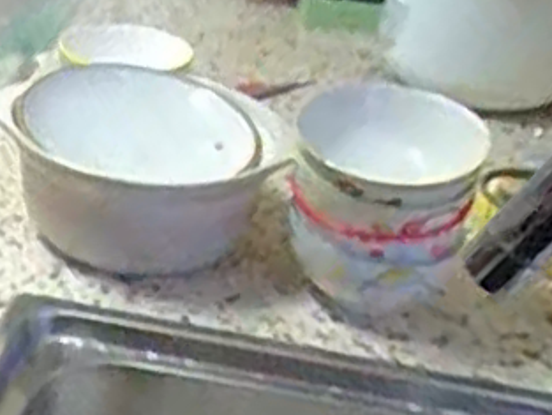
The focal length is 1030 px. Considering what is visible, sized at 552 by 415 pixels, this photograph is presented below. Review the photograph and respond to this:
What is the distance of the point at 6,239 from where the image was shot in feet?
2.55

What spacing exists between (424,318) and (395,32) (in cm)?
48.9

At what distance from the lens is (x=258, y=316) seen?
0.74 m

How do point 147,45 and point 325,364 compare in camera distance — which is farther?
point 147,45

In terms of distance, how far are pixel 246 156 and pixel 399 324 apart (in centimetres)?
16.5

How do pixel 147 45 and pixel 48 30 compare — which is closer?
pixel 147 45

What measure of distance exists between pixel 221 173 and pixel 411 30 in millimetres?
430

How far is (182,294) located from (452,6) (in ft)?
1.61

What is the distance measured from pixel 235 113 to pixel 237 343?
191mm

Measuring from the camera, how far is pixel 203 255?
77.3 cm

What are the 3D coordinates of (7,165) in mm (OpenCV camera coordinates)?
(-224, -35, 849)

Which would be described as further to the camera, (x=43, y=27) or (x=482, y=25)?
(x=43, y=27)

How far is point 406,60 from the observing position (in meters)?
1.15

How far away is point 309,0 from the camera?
4.213 ft

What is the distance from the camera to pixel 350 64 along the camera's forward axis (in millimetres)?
1199

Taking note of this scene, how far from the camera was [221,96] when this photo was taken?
2.680 feet

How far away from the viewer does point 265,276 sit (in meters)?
0.78

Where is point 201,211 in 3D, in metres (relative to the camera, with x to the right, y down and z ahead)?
(-0.056, 0.003, 0.780)

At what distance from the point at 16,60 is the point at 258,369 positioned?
74.3 centimetres

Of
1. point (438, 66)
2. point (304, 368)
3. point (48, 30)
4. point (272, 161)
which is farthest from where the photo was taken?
point (48, 30)

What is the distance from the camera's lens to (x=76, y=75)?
86.3 cm

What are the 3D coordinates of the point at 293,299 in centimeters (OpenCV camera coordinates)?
(1.2, 6.7, 76.4)

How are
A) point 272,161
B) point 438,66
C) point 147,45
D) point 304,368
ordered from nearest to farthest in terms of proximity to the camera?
1. point 304,368
2. point 272,161
3. point 147,45
4. point 438,66
